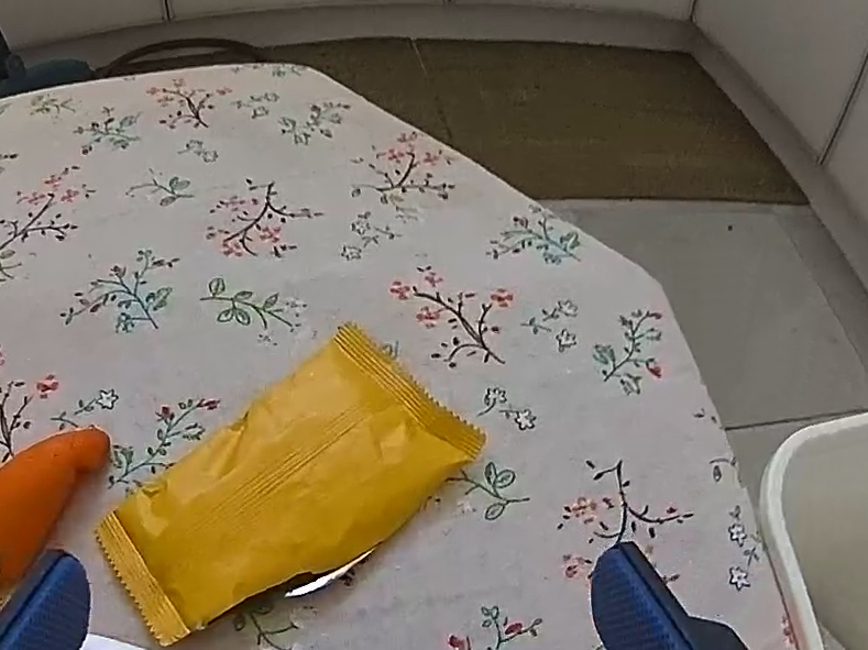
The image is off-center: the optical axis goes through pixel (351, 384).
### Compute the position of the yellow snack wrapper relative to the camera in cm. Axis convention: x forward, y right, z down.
(21.1, -1.6, 3.4)

